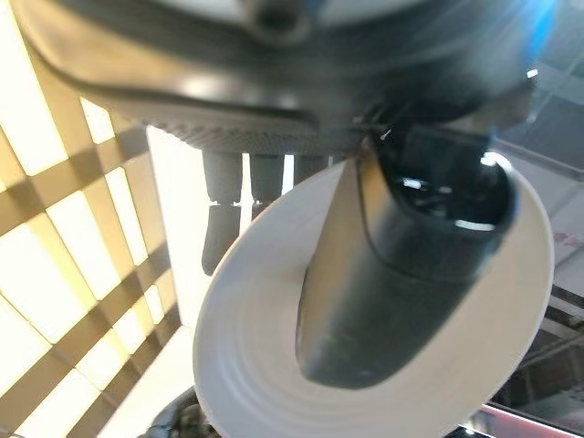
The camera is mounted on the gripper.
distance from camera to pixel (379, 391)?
Somewhere near 155 mm.

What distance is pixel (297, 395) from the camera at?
Maybe 135 mm.

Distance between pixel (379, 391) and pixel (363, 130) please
Approximately 148 mm.

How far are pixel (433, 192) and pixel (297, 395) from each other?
Roughly 121 mm.

